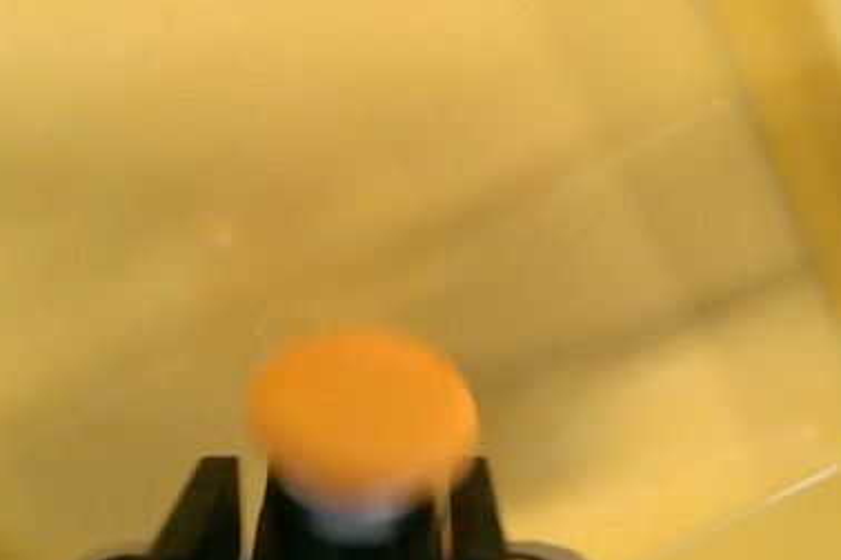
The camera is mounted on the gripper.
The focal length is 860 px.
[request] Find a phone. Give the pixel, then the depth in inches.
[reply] Not visible.
[request] check: width of the orange-yellow-capped button < 2 inches? True or false?
[reply] True.
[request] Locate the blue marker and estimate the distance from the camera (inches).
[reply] Not visible.
